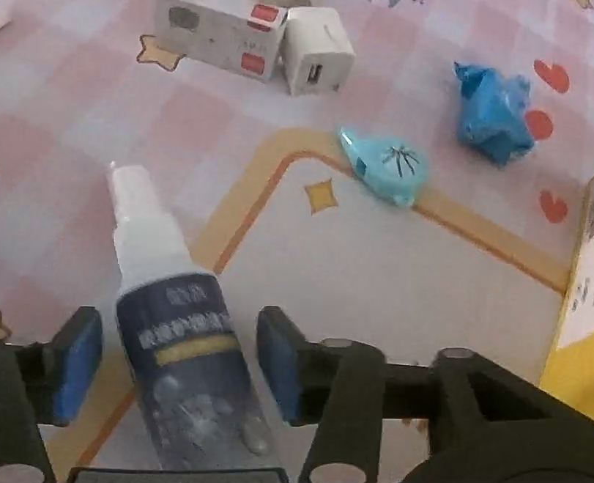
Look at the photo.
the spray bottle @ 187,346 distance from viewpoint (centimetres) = 12.1
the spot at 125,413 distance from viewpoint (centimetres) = 16.1
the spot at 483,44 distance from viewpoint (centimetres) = 27.4
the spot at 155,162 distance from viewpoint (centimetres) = 20.3
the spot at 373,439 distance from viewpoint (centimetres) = 7.1
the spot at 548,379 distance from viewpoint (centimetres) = 18.7
